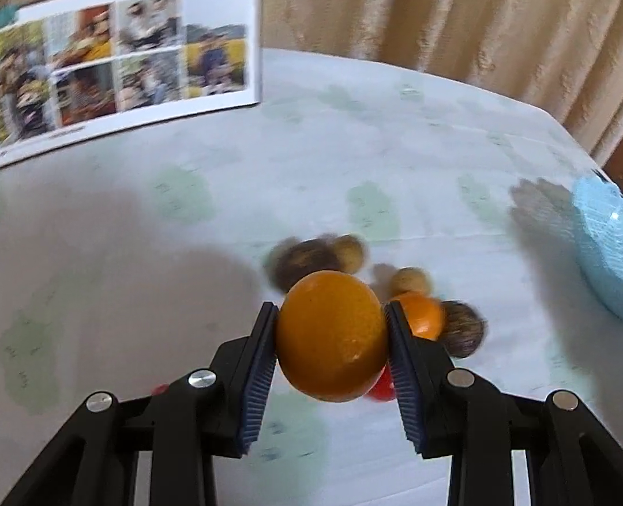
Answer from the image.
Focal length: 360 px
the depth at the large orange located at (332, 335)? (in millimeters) 99 mm.
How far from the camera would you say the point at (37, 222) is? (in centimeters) 21.4 cm.
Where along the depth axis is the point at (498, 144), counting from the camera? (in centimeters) 41.5 cm.
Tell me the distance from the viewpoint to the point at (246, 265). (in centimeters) 23.2 cm.
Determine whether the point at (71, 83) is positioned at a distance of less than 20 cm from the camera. No.
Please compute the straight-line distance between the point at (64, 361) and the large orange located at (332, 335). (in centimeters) 16.8 cm.
